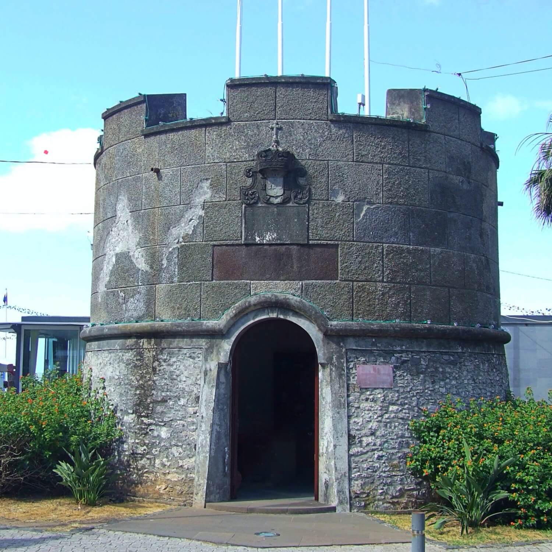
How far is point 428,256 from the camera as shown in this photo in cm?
1030

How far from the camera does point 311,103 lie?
10.2m

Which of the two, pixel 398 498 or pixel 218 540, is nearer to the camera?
pixel 218 540

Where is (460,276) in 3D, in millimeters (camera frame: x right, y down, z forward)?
(2712, 8, 10562)

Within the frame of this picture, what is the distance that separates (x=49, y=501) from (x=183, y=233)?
13.5 feet

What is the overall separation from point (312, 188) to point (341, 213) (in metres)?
0.55

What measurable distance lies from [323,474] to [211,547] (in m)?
2.24

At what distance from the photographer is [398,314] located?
392 inches

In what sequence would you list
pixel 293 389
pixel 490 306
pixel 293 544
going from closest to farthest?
pixel 293 544, pixel 490 306, pixel 293 389

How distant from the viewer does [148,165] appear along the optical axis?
426 inches

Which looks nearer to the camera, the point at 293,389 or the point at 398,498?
the point at 398,498

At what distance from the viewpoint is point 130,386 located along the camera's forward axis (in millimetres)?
10242

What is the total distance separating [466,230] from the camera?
10.8 metres

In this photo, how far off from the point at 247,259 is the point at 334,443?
2.76 meters

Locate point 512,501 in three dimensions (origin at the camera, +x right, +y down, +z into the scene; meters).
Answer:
(2.94, 2.80, 8.93)

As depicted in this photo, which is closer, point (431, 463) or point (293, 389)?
point (431, 463)

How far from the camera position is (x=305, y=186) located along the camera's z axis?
1009 cm

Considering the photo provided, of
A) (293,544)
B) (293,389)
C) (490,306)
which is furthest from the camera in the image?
(293,389)

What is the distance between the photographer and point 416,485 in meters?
9.52

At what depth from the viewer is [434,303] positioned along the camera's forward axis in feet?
33.6

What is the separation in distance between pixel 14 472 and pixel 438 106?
8.06 m

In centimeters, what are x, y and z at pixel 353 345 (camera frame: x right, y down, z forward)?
(105, 94, 971)

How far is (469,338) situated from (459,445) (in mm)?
1827
